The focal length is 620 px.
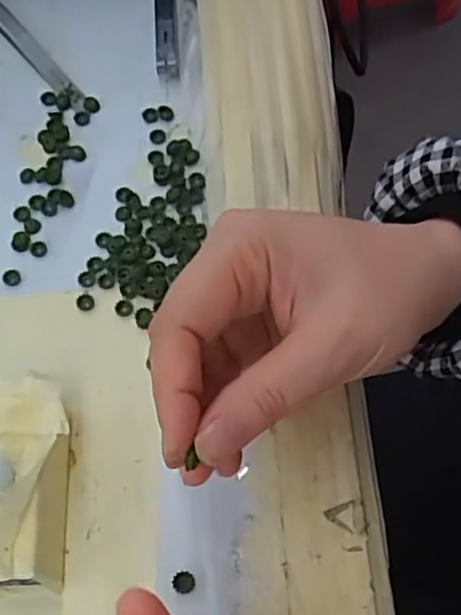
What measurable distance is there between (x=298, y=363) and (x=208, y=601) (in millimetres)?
103

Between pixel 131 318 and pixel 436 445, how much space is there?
258mm

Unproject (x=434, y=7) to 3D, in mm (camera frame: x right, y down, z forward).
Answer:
(445, -602, 1554)

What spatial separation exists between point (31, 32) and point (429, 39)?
54.25 inches

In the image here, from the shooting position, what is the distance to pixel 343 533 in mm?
236

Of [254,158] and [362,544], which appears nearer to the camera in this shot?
[362,544]

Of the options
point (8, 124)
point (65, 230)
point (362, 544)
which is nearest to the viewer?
point (362, 544)

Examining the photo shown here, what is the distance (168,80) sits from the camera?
0.373 m

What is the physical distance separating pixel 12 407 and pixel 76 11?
0.257 meters

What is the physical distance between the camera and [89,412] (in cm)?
27.3

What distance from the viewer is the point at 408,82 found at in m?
1.631

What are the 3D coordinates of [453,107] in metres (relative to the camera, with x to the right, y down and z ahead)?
(0.548, -0.448, 1.687)

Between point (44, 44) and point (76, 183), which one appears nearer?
point (76, 183)

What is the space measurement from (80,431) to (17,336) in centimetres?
5.8

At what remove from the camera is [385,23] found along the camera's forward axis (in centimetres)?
154.7

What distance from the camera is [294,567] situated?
0.229 meters

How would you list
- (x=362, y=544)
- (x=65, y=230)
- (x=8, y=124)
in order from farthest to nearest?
(x=8, y=124) → (x=65, y=230) → (x=362, y=544)

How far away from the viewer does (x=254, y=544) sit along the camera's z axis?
236mm

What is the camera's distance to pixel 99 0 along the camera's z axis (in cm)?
41.3

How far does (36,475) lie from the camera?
22.2 cm

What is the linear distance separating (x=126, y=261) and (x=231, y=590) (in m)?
0.162

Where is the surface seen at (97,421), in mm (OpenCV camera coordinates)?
(-58, 52, 270)
